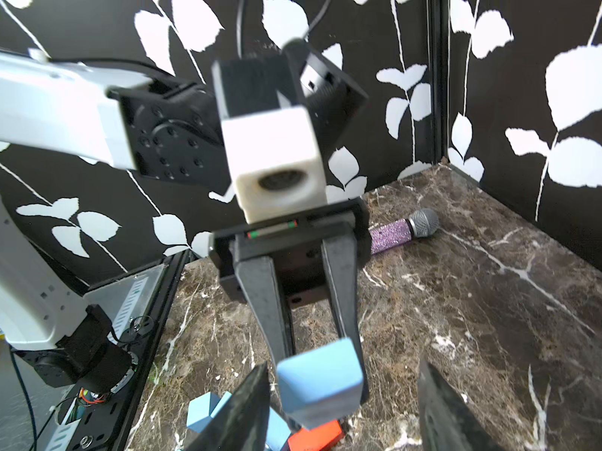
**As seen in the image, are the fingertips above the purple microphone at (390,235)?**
No.

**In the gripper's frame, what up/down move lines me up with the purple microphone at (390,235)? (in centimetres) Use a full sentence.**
In the gripper's frame, the vertical correction needed to align with the purple microphone at (390,235) is 12.4 cm down.

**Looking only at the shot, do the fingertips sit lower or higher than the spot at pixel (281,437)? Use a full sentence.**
The fingertips are higher in the shot.

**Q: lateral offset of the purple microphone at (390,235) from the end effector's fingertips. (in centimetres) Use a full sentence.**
Centering the tool tip on the purple microphone at (390,235) calls for a sideways translation of 9.2 cm right.

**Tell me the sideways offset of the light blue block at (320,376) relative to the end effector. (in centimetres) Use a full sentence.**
Measured left/right from the fingertips, the light blue block at (320,376) sits 0.7 cm left.

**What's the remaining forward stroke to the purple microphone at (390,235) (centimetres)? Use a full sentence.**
The along-axis distance from the fingertips to the purple microphone at (390,235) works out to 34.8 cm.

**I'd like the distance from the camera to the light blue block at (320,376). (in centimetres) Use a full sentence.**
The light blue block at (320,376) appears at a camera distance of 8.8 cm.

